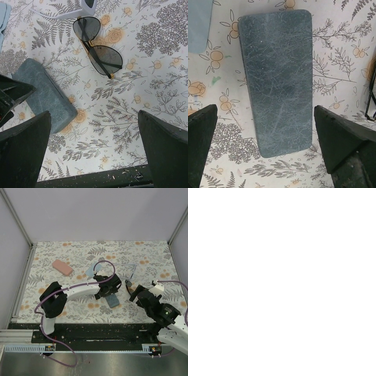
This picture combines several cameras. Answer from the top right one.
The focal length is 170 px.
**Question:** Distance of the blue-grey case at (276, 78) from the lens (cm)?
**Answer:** 16.2

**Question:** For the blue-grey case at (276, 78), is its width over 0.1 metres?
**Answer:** no

